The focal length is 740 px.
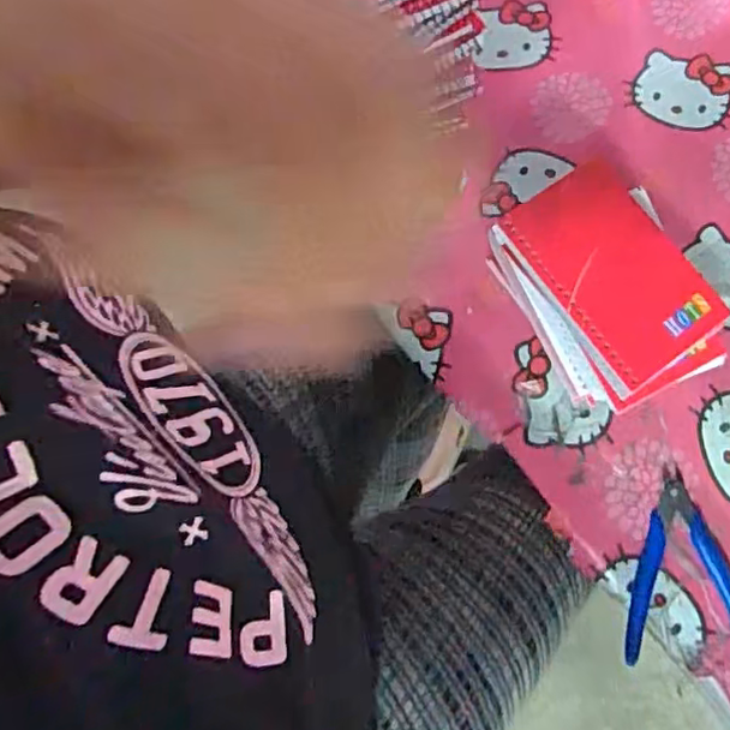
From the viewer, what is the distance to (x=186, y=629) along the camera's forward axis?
0.26m

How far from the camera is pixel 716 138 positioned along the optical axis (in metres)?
0.53

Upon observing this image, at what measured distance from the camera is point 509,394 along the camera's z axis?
521 mm

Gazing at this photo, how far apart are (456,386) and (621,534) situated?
0.15m

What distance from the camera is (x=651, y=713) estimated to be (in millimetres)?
1065

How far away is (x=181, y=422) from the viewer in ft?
1.03

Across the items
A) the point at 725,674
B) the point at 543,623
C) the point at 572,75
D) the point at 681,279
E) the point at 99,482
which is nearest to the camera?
the point at 99,482

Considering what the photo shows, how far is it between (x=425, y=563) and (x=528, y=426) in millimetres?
114

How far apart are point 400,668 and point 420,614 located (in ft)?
0.11

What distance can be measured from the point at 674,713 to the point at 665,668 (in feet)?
0.20

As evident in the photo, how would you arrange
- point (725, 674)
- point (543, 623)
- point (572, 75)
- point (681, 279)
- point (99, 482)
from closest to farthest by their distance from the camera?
point (99, 482), point (681, 279), point (725, 674), point (543, 623), point (572, 75)

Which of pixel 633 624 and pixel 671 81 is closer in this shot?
pixel 633 624

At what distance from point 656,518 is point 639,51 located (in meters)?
0.38

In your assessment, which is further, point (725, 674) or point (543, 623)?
point (543, 623)

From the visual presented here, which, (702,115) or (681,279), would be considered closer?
(681,279)

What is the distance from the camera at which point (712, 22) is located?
0.55 metres

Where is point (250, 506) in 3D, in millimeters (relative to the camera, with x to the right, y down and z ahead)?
(-39, 51, 310)

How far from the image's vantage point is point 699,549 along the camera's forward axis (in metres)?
0.48

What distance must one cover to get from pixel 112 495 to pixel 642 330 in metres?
0.28

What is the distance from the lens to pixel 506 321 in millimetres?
536

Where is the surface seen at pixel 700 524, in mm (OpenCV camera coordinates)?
(230, 109, 485)

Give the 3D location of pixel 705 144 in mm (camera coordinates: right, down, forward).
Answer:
(271, -176, 532)

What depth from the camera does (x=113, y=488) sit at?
0.893 ft
